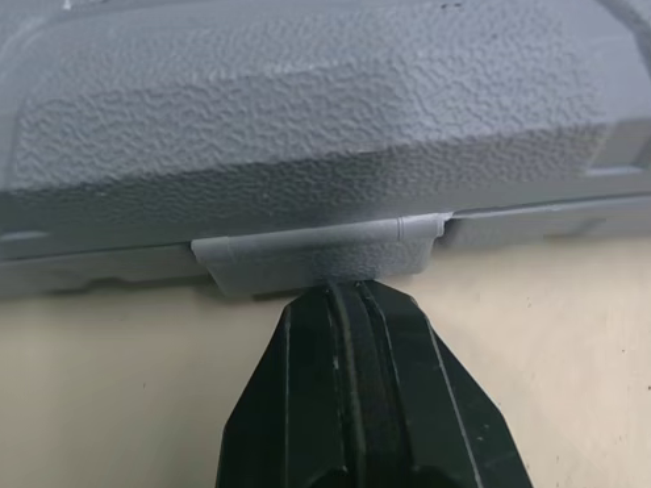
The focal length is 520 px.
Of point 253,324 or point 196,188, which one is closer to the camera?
point 196,188

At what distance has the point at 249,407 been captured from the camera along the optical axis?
0.063 metres

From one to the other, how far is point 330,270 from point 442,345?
0.075ft

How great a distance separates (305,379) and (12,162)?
0.145 feet

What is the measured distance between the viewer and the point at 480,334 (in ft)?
0.321

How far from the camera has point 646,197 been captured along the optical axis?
0.078 metres

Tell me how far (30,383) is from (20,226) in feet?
0.150

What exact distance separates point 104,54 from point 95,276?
0.038m

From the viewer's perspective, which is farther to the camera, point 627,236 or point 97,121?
point 627,236

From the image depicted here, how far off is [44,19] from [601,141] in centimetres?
7.4

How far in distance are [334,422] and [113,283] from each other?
63mm

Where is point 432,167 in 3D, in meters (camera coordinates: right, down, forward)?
(0.013, -0.009, 0.063)

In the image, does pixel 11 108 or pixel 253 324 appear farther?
pixel 253 324

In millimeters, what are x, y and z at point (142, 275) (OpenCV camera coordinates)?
(-31, 5, 86)

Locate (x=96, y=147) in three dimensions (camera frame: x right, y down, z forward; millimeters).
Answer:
(-27, -11, 60)

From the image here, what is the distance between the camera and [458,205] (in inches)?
2.89

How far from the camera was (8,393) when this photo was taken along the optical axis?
9.7 cm

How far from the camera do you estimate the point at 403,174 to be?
0.211 feet

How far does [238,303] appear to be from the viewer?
0.098 metres

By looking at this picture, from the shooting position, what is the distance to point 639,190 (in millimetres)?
76

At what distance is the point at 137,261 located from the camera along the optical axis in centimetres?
8.1
